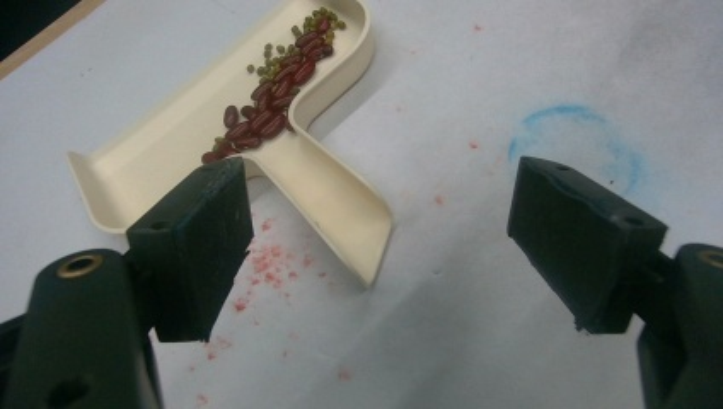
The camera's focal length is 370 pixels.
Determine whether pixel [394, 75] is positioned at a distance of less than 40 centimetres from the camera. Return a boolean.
true

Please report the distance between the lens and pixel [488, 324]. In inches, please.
approximately 5.0 inches

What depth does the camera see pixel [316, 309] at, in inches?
approximately 5.7 inches

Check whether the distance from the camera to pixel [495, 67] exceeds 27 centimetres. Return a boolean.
false

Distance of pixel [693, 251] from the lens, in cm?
approximately 6.9 centimetres

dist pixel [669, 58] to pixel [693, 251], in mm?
approximately 124 millimetres

